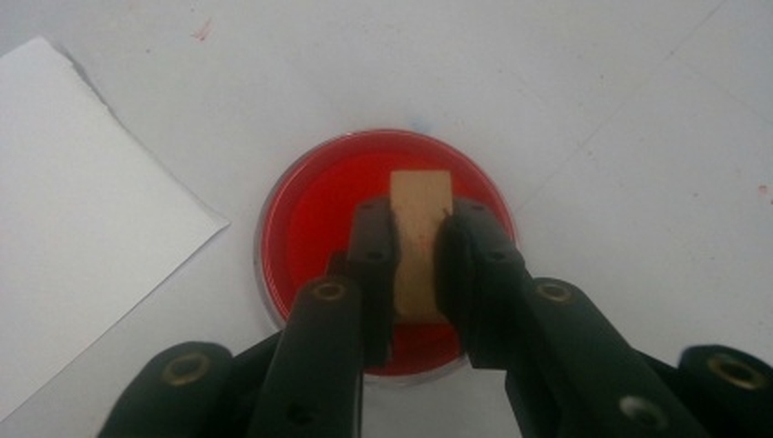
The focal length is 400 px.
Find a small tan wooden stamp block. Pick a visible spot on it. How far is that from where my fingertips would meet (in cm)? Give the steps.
Where the fingertips would meet: pixel (417, 241), depth ≈ 11.2 cm
Small tan wooden stamp block: pixel (420, 187), depth ≈ 9.6 cm
Ahead = object depth - fingertip depth = 9.6 - 11.2 = -1.6 cm
Right of the fingertips ≈ -0.1 cm
Down from the fingertips ≈ -1.4 cm
Distance = sqrt(ahead^2 + right^2 + down^2) = sqrt((-1.6)^2 + (-0.1)^2 + (-1.4)^2) = 2.1 cm
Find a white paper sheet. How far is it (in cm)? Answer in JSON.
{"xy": [106, 223], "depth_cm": 12.8}
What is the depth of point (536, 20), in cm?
17.6
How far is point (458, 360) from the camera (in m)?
0.12
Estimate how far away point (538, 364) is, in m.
0.06
